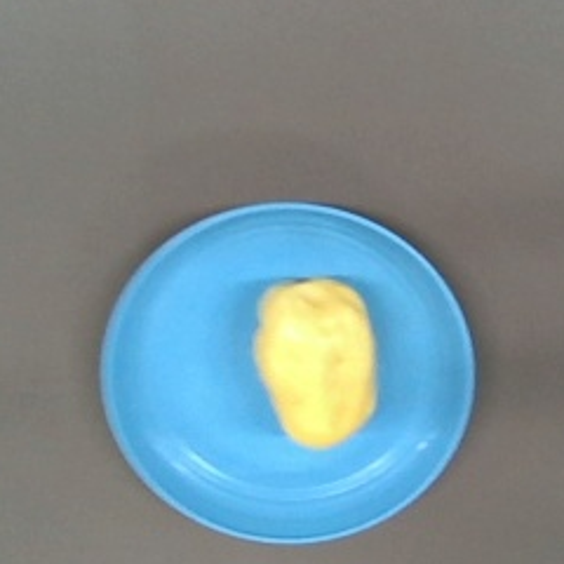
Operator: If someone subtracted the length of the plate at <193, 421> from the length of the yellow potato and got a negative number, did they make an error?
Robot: no
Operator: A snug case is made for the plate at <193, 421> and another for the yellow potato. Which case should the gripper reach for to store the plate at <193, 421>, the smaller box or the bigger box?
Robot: the bigger box
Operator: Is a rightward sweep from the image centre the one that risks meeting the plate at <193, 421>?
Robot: no
